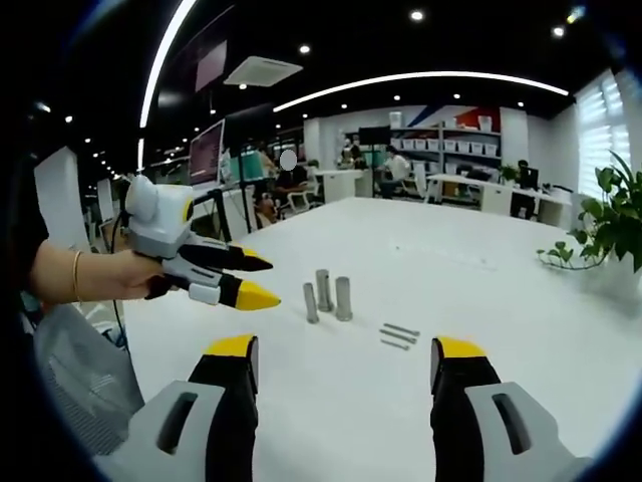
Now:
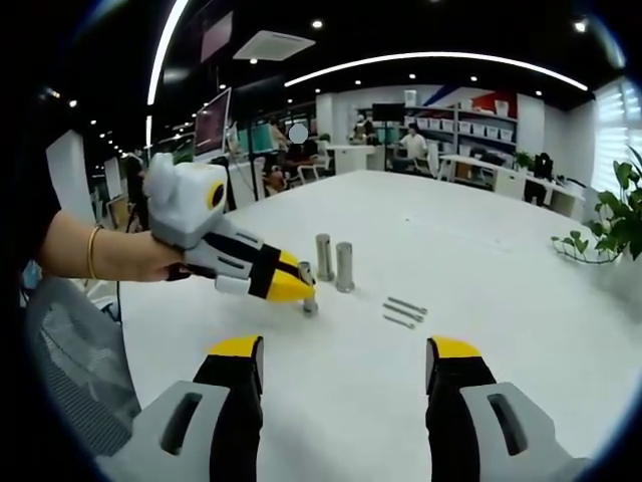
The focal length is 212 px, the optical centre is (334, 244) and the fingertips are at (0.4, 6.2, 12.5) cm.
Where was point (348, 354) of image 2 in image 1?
[350, 376]
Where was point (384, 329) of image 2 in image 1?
[380, 353]
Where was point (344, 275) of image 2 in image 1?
[343, 306]
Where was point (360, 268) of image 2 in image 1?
[357, 299]
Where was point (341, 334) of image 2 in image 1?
[340, 360]
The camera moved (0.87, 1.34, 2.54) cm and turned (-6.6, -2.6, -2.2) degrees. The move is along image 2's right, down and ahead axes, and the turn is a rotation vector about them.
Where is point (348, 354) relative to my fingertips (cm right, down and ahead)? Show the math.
Same point in image 1: (350, 376)
Lens distortion: too large to triangulate
Estimated depth: about 18.9 cm
Right of the camera: about 1.4 cm
Down from the camera: about 10.9 cm
From the fingertips = (right, down, depth) - fingertips = (1.4, 10.9, 18.9) - (0.4, 6.2, 12.5) = (1.0, 4.7, 6.4) cm
Is that point where the fingertips would close? no
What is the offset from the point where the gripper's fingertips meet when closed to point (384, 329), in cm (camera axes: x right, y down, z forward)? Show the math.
Same point in image 1: (380, 353)
Lens distortion: too large to triangulate
Estimated depth: about 21.4 cm
Right of the camera: about 5.4 cm
Down from the camera: about 9.3 cm
From the fingertips = (right, down, depth) - fingertips = (5.4, 9.3, 21.4) - (0.4, 6.2, 12.5) = (5.0, 3.1, 8.9) cm
Is that point where the fingertips would close? no
